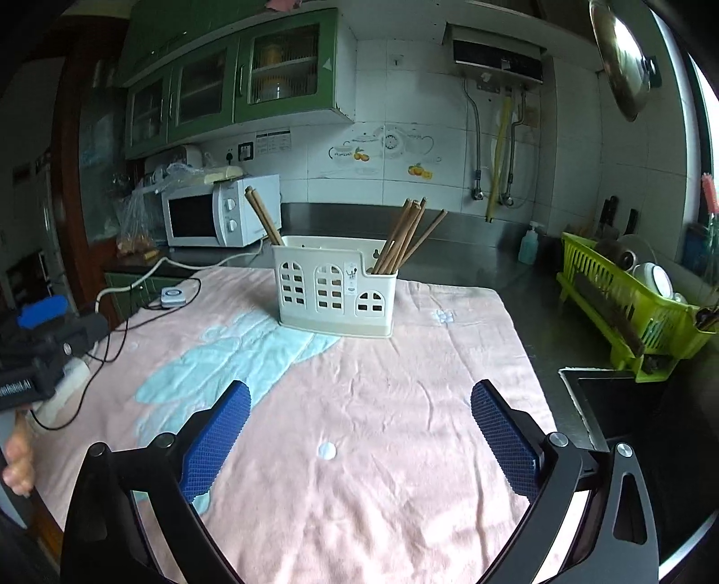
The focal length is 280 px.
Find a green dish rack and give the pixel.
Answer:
(629,292)

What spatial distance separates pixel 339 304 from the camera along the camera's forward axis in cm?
42.6

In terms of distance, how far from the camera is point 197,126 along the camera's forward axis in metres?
0.756

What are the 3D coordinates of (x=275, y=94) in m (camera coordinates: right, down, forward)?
(-0.308, -0.787, 0.771)

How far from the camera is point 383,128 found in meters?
0.954

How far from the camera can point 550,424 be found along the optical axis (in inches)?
10.67

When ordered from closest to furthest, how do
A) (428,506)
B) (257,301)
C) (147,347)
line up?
(428,506)
(147,347)
(257,301)

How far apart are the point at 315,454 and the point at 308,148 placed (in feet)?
3.792

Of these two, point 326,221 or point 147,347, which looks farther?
point 326,221

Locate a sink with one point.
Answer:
(616, 404)

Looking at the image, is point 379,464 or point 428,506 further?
point 379,464

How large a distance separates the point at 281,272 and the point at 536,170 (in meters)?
1.098

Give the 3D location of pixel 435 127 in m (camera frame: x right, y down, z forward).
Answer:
(0.308, -0.714, 0.910)

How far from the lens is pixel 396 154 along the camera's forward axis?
3.276ft

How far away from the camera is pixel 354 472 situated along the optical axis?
23.8 cm

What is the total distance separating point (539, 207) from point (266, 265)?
104.7cm

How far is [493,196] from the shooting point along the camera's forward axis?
0.974m

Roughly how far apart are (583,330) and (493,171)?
0.745m

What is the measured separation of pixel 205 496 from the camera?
0.192 metres
